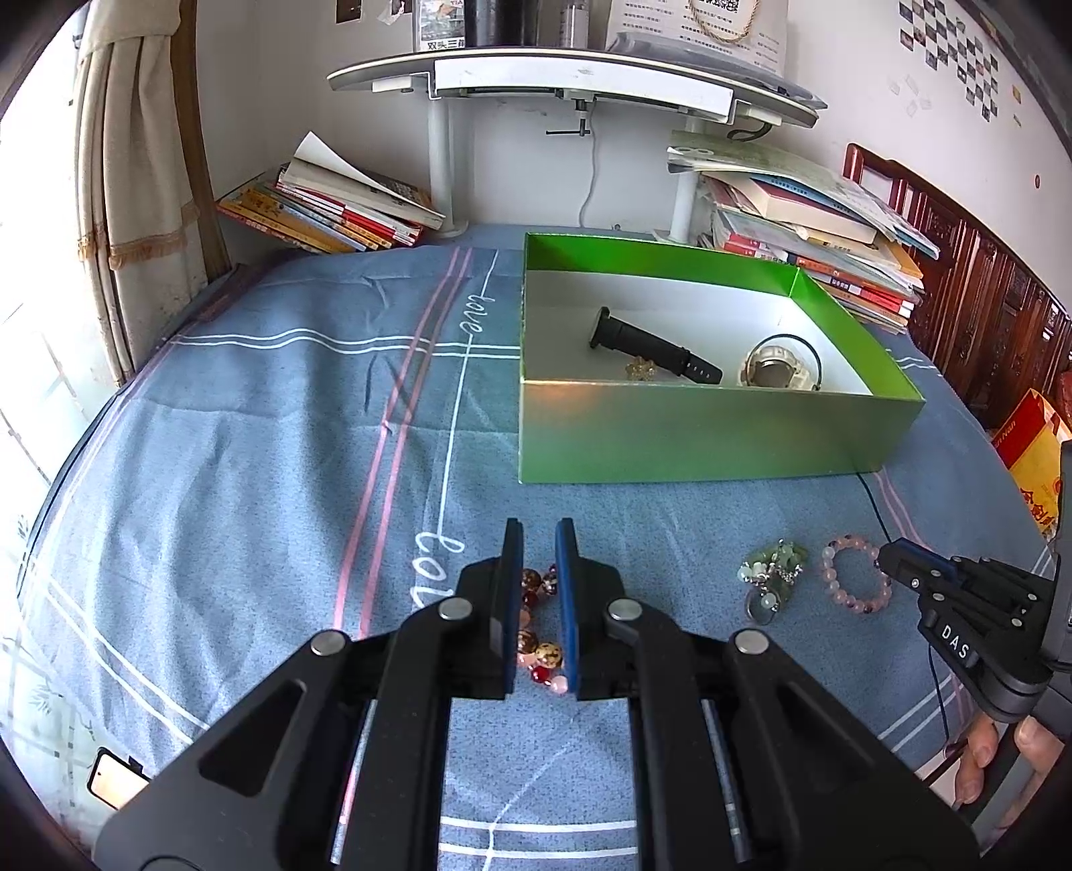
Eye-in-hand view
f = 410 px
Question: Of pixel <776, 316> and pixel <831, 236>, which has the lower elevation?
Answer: It's pixel <776, 316>.

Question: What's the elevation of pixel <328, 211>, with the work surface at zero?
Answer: It's 6.8 centimeters up.

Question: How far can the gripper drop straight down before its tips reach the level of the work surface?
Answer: I'd estimate 7.1 centimeters.

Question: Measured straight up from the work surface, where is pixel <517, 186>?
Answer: It's 4.8 centimeters up.

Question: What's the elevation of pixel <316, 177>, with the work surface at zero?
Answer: It's 12.2 centimeters up.

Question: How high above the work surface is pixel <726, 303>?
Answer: Its height is 2.1 centimeters.

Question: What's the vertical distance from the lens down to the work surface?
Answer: It's 18.8 centimeters up.

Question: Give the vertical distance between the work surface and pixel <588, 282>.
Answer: Its height is 2.9 centimeters.

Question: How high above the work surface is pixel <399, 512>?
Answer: It's 0.0 centimeters up.

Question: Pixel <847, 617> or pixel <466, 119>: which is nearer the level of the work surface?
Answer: Pixel <847, 617> is lower.

